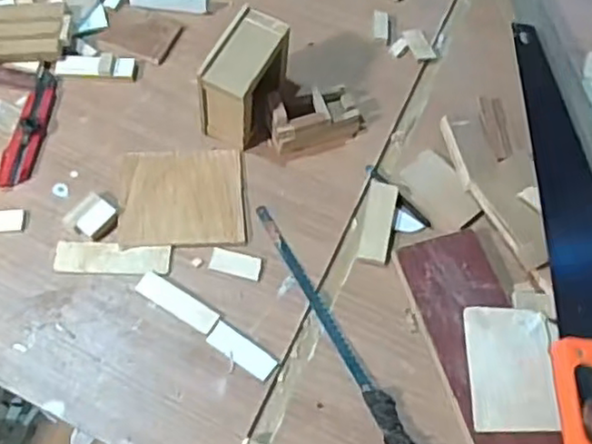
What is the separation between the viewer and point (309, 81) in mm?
791

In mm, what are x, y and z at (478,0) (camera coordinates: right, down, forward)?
(256, -310, 871)

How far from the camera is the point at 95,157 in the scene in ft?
2.376

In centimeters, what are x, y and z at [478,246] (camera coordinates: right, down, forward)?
(19.8, 2.6, 69.7)

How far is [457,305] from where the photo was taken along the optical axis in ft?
2.161

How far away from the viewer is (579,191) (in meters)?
0.681

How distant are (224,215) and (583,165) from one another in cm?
40.1

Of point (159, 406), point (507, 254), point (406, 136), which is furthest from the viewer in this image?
point (406, 136)

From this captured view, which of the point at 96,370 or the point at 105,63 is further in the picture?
the point at 105,63

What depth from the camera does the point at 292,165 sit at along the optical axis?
0.743 m

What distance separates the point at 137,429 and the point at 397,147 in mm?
423

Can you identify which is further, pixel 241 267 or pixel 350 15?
pixel 350 15

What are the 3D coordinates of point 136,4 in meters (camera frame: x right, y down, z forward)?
(-0.212, -0.289, 0.823)

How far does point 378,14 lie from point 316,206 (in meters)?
0.289

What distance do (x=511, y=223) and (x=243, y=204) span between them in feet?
0.951

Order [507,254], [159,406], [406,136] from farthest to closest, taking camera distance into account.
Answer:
[406,136]
[507,254]
[159,406]

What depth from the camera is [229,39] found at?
0.666 metres

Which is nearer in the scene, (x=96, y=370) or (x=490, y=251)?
(x=96, y=370)

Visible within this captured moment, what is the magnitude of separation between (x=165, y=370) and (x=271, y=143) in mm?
280

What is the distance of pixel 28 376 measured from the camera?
0.625m

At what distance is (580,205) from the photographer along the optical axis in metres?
0.668

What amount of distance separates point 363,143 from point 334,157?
0.042m

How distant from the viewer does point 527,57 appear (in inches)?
29.63
